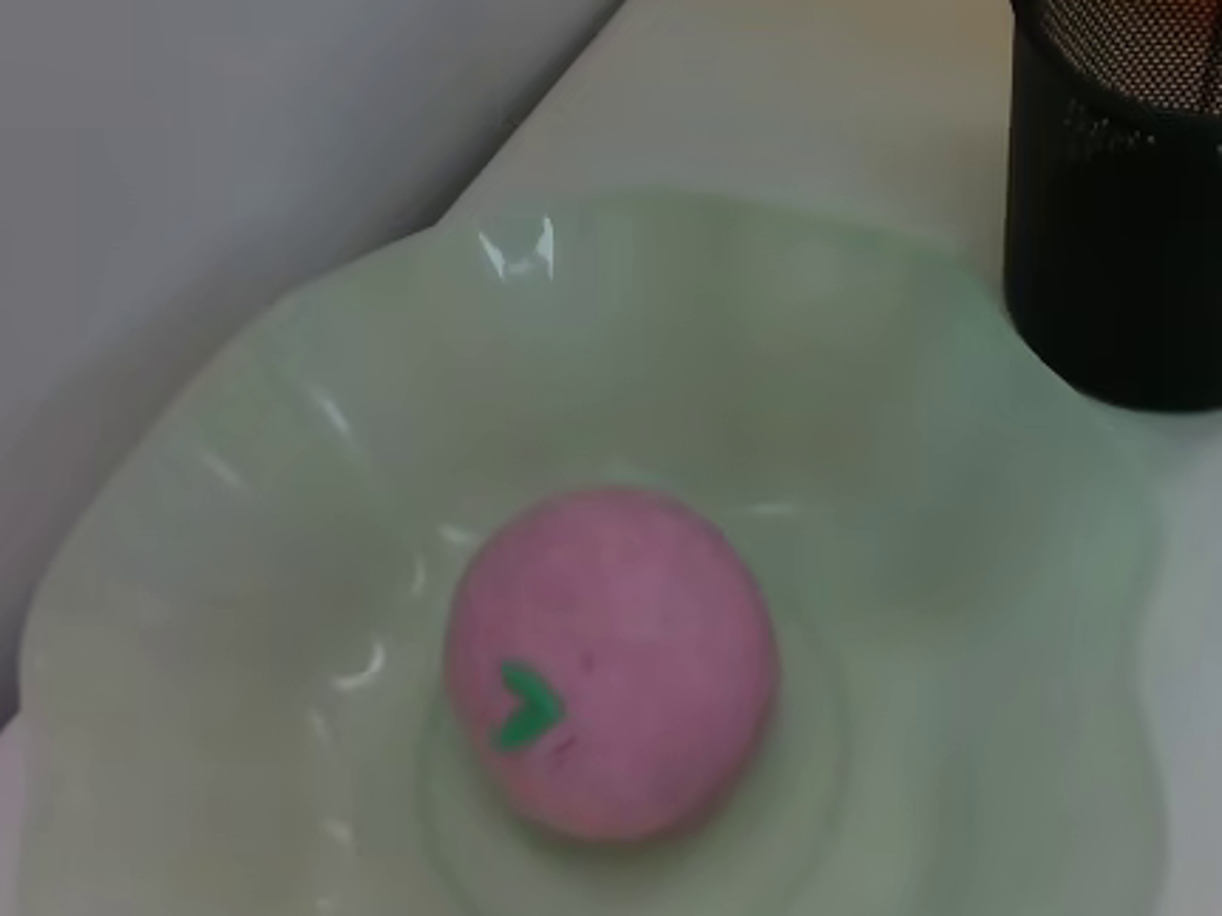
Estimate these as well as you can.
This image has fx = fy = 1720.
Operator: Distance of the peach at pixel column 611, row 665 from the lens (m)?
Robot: ~0.322 m
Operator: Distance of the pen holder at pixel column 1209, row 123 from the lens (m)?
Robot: ~0.329 m
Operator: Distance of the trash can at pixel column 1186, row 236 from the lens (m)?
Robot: ~0.360 m
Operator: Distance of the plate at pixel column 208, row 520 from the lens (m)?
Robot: ~0.358 m
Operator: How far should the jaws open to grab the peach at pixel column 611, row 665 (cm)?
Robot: ~6.2 cm
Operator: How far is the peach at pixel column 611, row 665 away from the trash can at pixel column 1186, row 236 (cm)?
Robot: ~14.6 cm
